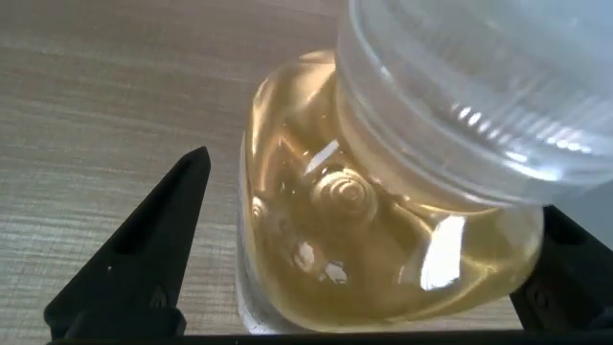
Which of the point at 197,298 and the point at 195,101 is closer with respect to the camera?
the point at 197,298

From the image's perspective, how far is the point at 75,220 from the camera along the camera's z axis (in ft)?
0.546

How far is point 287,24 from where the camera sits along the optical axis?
0.927 ft

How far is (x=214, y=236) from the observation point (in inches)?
7.06

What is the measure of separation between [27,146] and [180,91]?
0.094m

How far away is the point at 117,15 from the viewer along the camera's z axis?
242mm

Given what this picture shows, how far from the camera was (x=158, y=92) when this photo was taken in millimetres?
217

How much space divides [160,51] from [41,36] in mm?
77

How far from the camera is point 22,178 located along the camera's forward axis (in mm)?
171

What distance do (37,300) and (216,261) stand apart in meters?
0.083

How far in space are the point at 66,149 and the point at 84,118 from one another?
0.93 inches

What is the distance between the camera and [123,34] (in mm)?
235

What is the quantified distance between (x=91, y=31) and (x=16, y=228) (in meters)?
0.151

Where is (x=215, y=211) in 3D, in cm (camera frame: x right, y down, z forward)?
(-5.3, 2.4, 18.6)

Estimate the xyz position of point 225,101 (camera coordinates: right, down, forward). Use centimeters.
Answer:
(-5.8, -5.0, 22.6)

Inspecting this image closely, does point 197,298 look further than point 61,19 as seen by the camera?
No

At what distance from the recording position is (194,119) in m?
0.213

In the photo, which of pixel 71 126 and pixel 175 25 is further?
pixel 175 25

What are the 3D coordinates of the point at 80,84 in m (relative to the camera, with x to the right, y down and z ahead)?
(-0.149, -0.057, 0.206)

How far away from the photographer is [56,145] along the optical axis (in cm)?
18.3

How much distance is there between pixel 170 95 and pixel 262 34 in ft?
0.328
